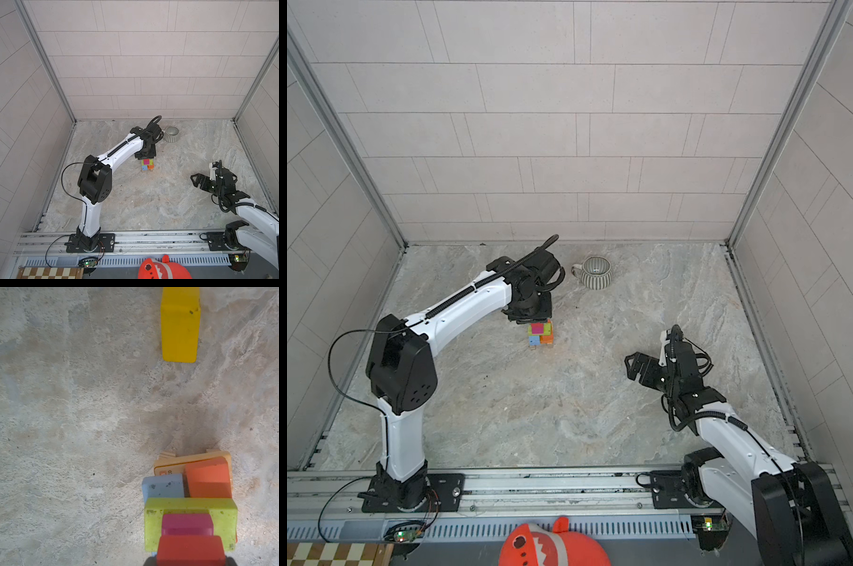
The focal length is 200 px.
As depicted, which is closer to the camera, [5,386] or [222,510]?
[222,510]

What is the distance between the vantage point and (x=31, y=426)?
0.707 feet

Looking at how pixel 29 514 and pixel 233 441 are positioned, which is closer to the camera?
pixel 233 441

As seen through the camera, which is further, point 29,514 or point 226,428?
point 29,514

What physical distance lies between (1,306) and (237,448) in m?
0.230

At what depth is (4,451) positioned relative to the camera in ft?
0.730

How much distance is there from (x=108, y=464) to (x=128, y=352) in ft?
0.320

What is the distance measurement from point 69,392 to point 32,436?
0.173 ft

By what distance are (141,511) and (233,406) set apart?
13.3 centimetres

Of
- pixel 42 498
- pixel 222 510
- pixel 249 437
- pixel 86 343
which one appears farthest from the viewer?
pixel 42 498

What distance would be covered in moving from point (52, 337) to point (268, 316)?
186mm

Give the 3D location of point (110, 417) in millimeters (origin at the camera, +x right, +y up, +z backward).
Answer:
(-24, 6, -201)

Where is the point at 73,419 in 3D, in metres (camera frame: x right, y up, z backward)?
(-0.057, 0.004, -0.208)

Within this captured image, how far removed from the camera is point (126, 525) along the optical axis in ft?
0.687

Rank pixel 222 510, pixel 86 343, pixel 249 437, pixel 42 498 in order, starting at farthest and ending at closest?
pixel 42 498, pixel 86 343, pixel 249 437, pixel 222 510

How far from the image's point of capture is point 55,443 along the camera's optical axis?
0.213 metres

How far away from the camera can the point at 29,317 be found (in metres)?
0.206

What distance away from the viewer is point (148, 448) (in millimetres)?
197

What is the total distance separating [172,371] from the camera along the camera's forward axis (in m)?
0.187

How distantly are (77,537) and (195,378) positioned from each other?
189 millimetres

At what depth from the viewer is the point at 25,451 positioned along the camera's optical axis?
219mm

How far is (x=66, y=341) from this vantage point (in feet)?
0.662

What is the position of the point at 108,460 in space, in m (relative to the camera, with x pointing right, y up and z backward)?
(-0.027, -0.032, -0.206)
